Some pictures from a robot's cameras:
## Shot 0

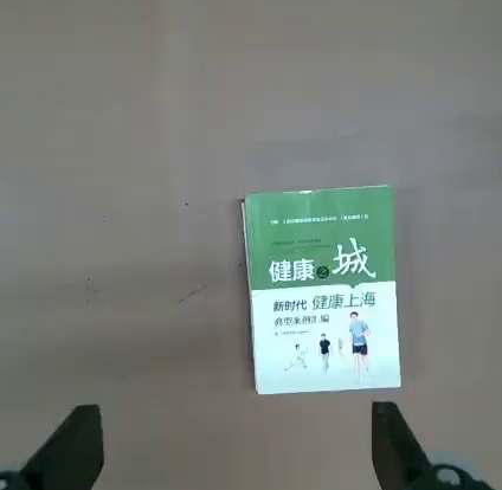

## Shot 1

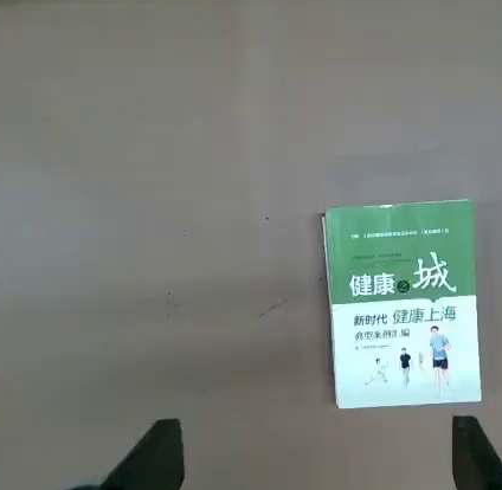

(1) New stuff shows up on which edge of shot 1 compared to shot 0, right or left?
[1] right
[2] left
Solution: 2
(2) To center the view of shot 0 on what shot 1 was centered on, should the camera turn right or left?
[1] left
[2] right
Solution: 1
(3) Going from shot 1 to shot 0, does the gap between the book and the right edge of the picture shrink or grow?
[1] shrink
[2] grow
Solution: 2
